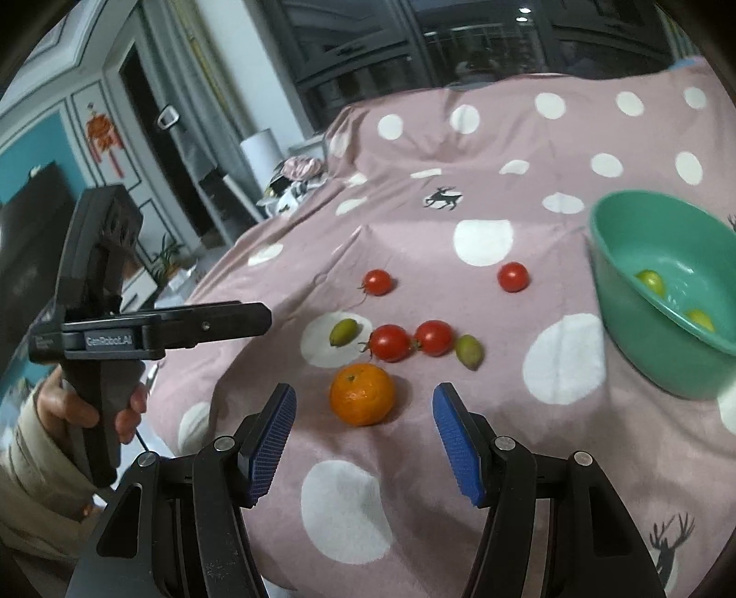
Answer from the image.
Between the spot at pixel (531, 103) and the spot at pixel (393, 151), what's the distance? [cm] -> Somewhere around 36 cm.
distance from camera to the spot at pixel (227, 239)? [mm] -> Somewhere near 1548 mm.
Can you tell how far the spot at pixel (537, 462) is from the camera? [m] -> The depth is 0.06 m.
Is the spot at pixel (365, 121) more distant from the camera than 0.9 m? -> no
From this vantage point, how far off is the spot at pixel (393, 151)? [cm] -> Looks like 61 cm.
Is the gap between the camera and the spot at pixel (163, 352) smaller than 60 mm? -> no
